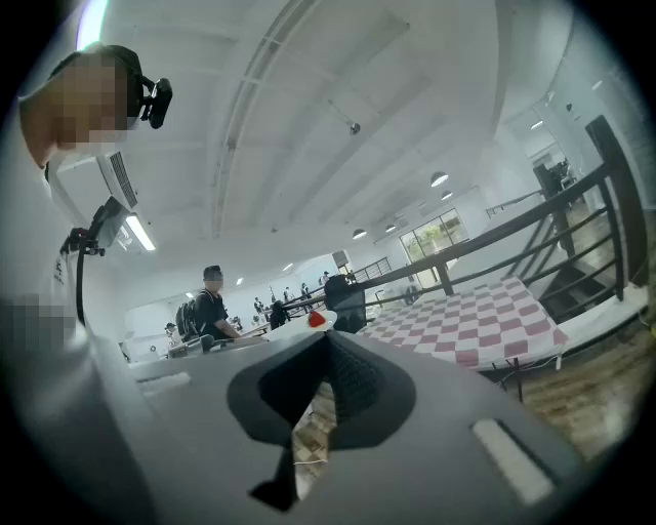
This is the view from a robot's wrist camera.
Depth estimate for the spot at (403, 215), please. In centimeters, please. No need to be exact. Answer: 632
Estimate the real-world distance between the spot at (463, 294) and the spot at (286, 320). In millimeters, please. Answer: 3137
